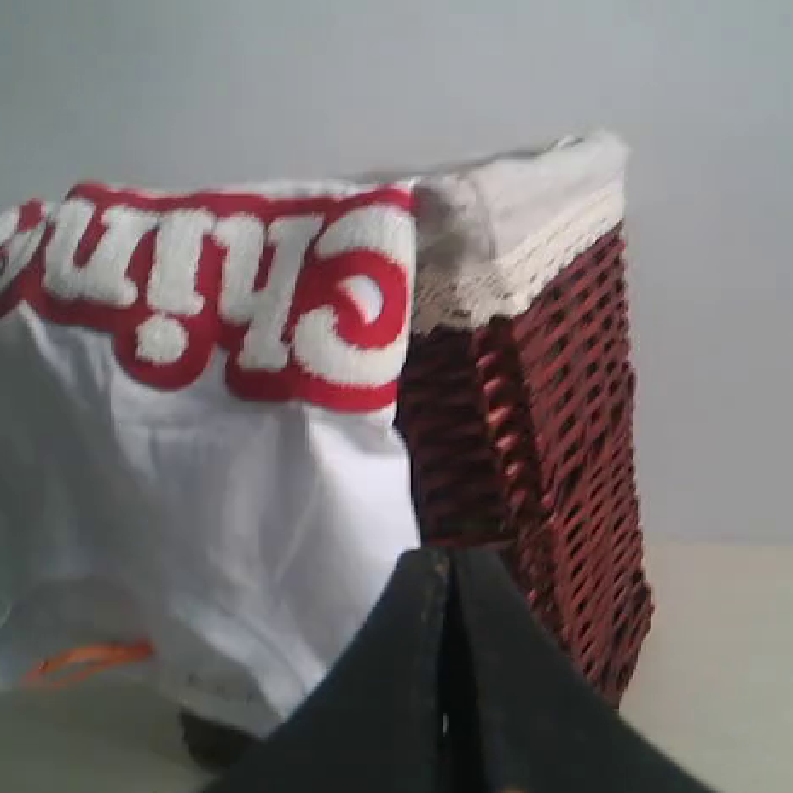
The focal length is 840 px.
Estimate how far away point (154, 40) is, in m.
0.697
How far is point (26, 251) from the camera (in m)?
0.369
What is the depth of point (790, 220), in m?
0.595
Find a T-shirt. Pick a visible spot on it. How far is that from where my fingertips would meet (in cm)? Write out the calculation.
Where the fingertips would meet: at (441, 599), depth ≈ 12.0 cm
T-shirt: at (178, 444), depth ≈ 32.7 cm
Forward = object depth - fingertip depth = 32.7 - 12.0 = 20.7 cm
Right of the fingertips ≈ -10.3 cm
Down from the fingertips ≈ -0.6 cm
Distance = sqrt(forward^2 + right^2 + down^2) = sqrt(20.7^2 + (-10.3)^2 + (-0.6)^2) = 23.1 cm
